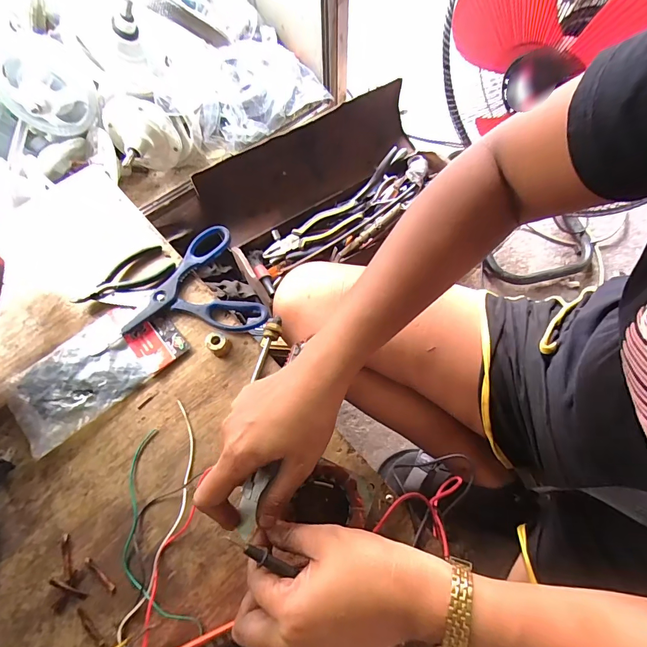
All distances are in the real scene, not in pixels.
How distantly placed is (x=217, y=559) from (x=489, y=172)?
0.393m

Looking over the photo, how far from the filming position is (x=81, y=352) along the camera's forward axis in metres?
0.407

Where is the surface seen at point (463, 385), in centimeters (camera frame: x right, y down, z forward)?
(16.6, 7.3, 44.7)

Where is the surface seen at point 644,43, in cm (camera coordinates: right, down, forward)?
(16.9, -14.7, 19.8)

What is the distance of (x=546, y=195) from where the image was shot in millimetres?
288

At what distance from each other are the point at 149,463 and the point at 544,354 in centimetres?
42.2

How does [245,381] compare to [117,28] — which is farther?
[117,28]

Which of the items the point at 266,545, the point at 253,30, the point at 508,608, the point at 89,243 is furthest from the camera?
the point at 253,30

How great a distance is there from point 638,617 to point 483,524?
44.0cm

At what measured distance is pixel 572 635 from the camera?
21.4cm

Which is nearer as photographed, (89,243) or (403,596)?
(403,596)

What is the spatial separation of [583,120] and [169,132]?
0.605 meters

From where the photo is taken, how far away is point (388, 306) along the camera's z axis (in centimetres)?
28.2

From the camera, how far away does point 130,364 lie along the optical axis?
0.401 meters

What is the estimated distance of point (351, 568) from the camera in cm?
23.7

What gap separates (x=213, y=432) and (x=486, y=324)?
0.322 metres

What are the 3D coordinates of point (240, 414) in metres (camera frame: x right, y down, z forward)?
(-0.062, 0.068, 0.283)

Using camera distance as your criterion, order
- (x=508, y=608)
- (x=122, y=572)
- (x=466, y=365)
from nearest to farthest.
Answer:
(x=508, y=608) < (x=122, y=572) < (x=466, y=365)

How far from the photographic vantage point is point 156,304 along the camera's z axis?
0.422 metres

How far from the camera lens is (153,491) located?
353mm

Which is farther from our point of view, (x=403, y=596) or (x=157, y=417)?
(x=157, y=417)

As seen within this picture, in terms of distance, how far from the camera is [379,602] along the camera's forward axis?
0.742 ft

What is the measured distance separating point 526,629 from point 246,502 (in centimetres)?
19.7
